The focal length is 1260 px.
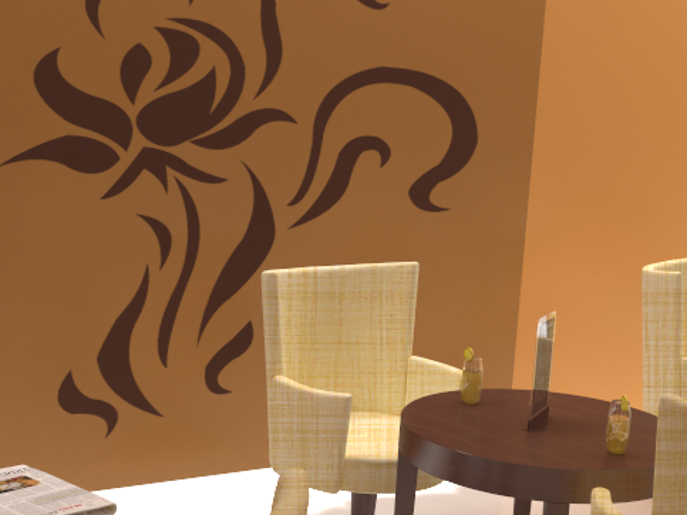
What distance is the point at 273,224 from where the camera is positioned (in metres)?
4.98

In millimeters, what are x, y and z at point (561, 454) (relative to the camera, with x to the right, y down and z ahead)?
(608, 549, 3533)

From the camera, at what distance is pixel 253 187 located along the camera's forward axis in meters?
4.91

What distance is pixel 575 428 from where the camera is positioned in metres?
3.81

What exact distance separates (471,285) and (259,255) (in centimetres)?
108

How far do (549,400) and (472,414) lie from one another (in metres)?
0.37

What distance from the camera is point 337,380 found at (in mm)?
4663

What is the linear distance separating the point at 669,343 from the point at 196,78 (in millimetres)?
2127

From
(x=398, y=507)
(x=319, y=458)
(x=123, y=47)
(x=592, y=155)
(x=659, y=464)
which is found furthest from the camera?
(x=592, y=155)

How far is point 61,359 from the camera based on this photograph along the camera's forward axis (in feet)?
15.1

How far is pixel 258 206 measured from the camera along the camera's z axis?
194 inches

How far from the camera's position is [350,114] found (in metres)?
5.09

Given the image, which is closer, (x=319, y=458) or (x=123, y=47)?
(x=319, y=458)

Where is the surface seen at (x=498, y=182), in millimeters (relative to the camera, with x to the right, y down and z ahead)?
(688, -331, 5565)

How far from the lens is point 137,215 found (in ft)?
15.3

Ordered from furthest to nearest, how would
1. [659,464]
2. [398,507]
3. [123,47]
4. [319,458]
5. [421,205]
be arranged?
[421,205] > [123,47] > [319,458] > [398,507] > [659,464]

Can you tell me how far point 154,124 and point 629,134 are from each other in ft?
8.04

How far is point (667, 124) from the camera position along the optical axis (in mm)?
6096

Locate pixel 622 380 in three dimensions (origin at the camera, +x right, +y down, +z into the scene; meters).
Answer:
(1.37, 0.61, 6.19)

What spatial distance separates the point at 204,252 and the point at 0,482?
1.99 m

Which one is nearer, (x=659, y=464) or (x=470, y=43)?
(x=659, y=464)

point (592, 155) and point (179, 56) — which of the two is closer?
point (179, 56)

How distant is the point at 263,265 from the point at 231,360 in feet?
1.27
